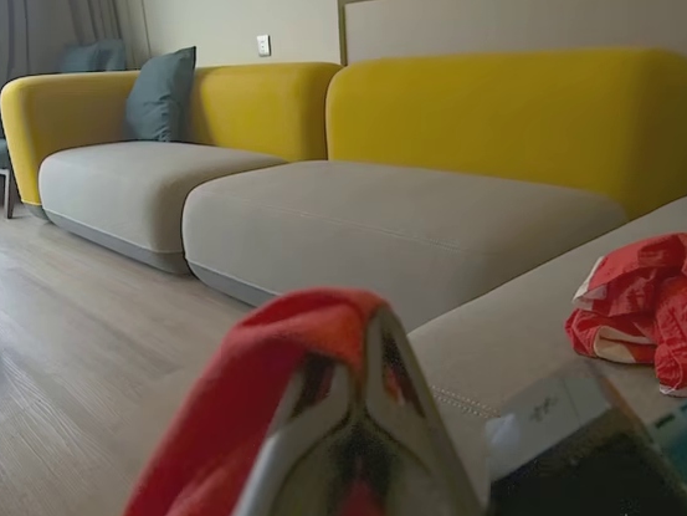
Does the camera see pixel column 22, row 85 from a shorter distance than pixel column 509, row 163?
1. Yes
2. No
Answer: 2
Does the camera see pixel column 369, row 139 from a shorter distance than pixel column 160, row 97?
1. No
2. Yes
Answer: 2
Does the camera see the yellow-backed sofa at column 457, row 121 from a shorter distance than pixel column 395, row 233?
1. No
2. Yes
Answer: 1
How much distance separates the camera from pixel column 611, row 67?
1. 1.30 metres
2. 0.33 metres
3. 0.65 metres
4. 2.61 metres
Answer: 1
